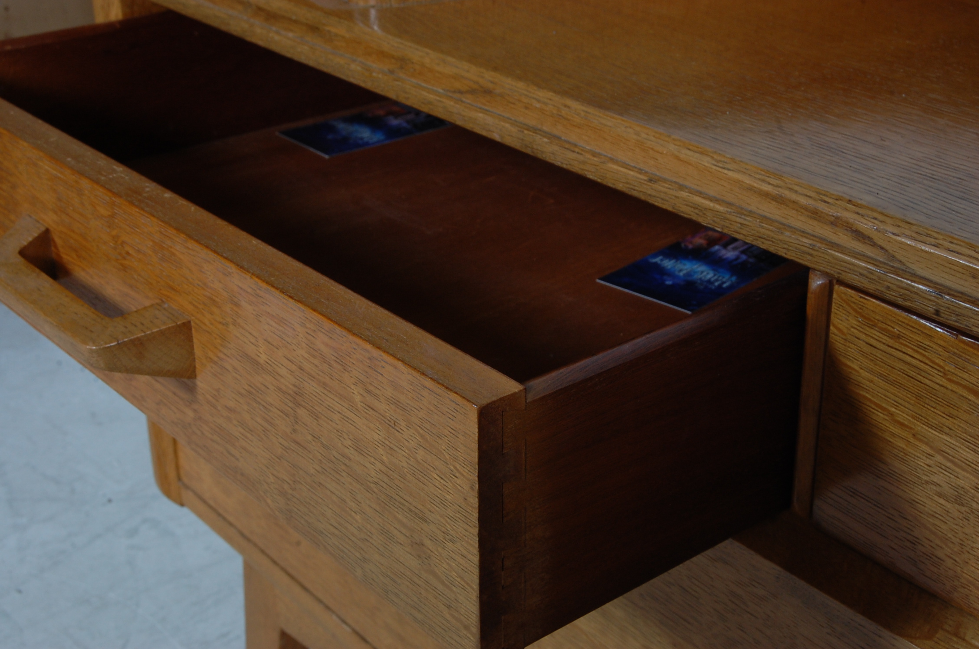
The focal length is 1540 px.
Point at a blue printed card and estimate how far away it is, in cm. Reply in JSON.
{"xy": [694, 270], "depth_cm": 70.5}
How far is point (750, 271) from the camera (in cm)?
69.9
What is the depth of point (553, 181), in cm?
82.4
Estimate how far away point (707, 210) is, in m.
0.568
